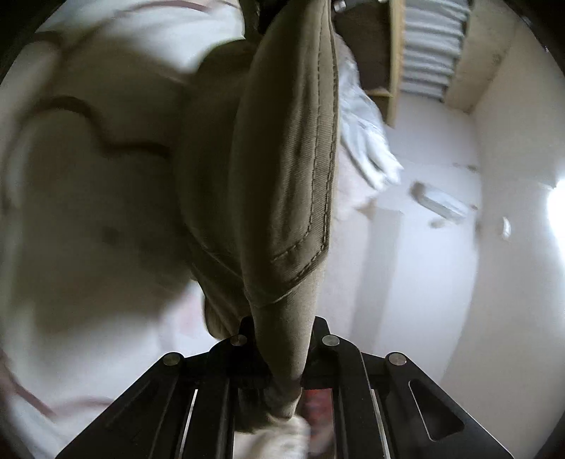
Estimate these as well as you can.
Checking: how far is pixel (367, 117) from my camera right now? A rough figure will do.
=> 64 cm
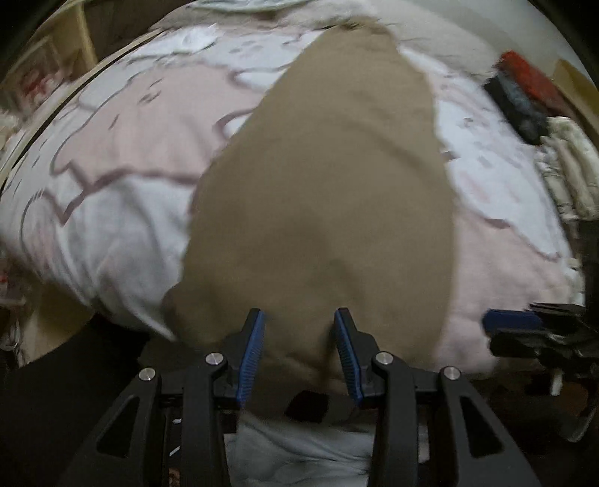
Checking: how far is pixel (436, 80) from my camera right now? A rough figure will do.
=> 37 cm
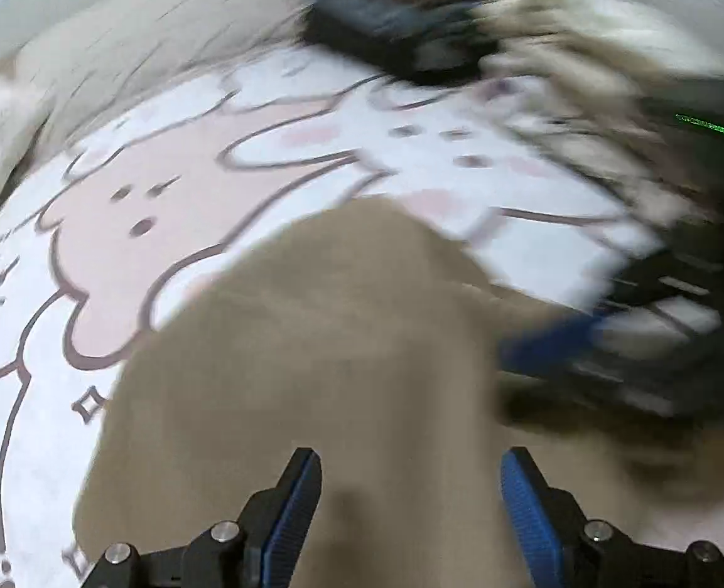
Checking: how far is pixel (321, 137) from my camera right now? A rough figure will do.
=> 36 cm
